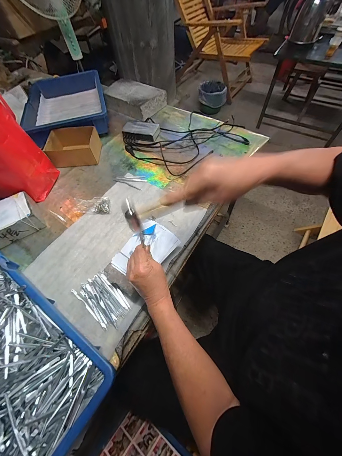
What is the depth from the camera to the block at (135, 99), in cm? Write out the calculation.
Edge pixels: (105, 89), (163, 107)
Physical span parallel to the image plane ≈ 26.8 cm
Span in pixels = √((163 − 105)² + (107 − 89)²) = 61 px
Focal length ≈ 190 px
Distance = focal length × physical span / span in pixels = 190 × 26.8 / 61 = 83.5 cm
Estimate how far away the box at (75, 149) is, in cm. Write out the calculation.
Edge pixels: (43, 147), (101, 147)
Physical span parallel to the image plane ≈ 20.3 cm
Span in pixels = 101 − 43 = 58 px
Distance = focal length × physical span / span in pixels = 190 × 20.3 / 58 = 66.5 cm
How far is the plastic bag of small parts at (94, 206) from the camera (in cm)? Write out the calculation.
Edge pixels: (75, 205), (110, 205)
Physical span parallel to the image plane ≈ 10.1 cm
Span in pixels = 110 − 75 = 35 px
Distance = focal length × physical span / span in pixels = 190 × 10.1 / 35 = 54.8 cm
